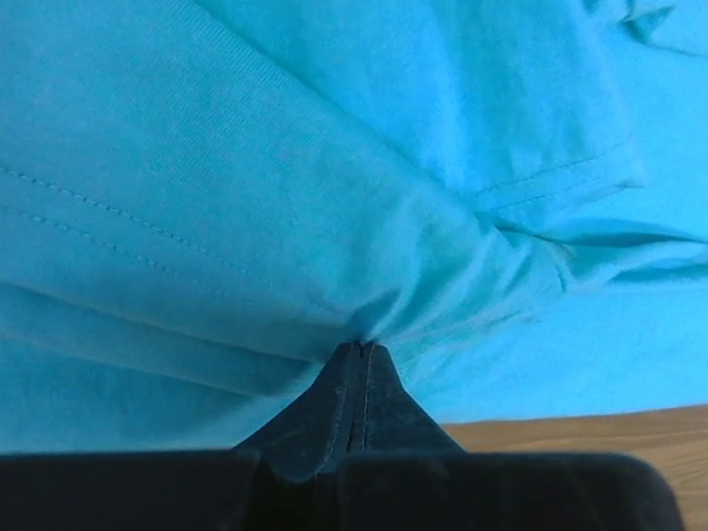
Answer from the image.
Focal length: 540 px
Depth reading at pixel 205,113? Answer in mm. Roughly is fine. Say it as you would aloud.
one hundred sixteen millimetres
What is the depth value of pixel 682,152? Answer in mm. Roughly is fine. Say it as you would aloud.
one hundred seventy millimetres
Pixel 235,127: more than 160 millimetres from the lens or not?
no
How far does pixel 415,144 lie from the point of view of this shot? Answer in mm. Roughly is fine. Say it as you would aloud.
one hundred thirty-seven millimetres
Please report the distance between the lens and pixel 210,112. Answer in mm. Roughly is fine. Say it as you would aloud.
one hundred sixteen millimetres
